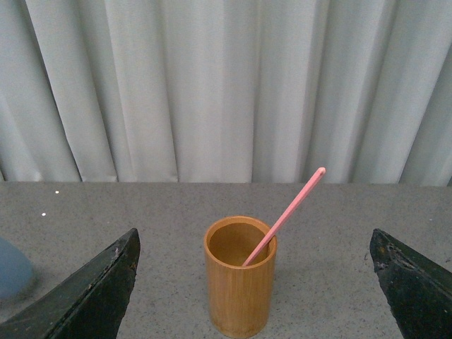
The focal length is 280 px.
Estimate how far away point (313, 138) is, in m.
0.653
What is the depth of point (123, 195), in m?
0.597
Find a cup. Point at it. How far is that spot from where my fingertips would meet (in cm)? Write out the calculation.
Where the fingertips would meet: at (248, 236), depth ≈ 10.0 cm
Cup: at (239, 289), depth ≈ 29.1 cm
Ahead = object depth - fingertip depth = 29.1 - 10.0 = 19.1 cm
Right of the fingertips ≈ 0.5 cm
Down from the fingertips ≈ 9.9 cm
Distance = sqrt(ahead^2 + right^2 + down^2) = sqrt(19.1^2 + 0.5^2 + 9.9^2) = 21.5 cm
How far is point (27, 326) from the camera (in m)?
0.059
